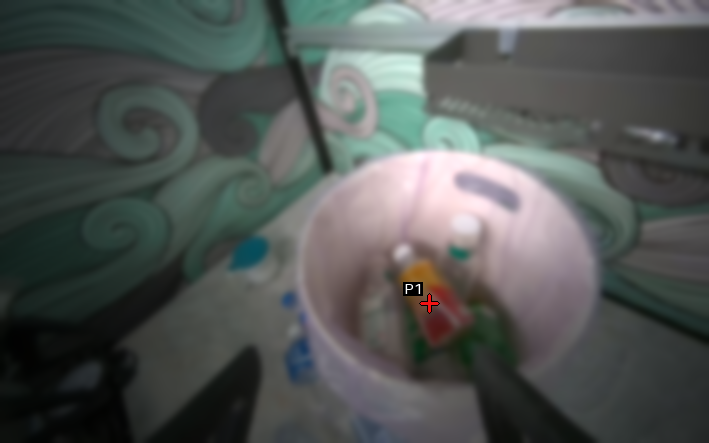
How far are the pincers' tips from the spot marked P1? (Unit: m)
0.238
